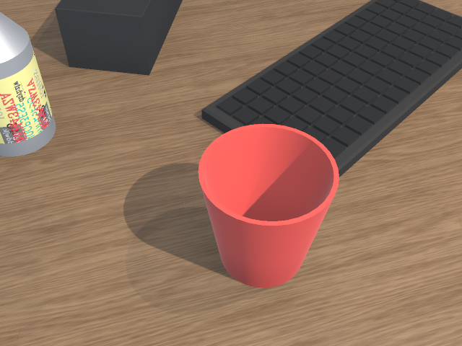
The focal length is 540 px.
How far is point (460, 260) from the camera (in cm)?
38.0
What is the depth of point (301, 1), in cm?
62.5
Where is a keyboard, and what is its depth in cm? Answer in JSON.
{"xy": [351, 78], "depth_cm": 49.7}
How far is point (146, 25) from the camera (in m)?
0.494
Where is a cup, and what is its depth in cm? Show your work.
Pixel: (266, 191)
Edges: (224, 267), (291, 128)
Size in the image = √((291 - 224)² + (267 - 128)²) = 154 px
True size ≈ 10.3 cm
Depth = focal length × true size / size in the image = 540 × 10.3 / 154 = 36.1 cm
